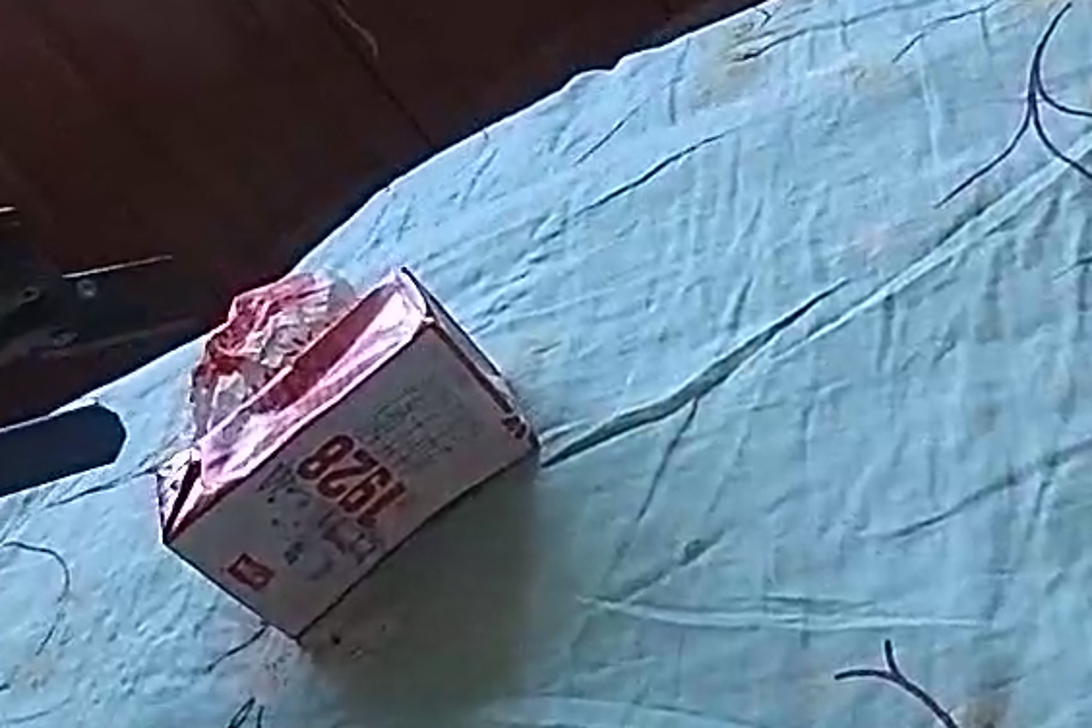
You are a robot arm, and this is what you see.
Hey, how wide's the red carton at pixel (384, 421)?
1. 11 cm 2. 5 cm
2
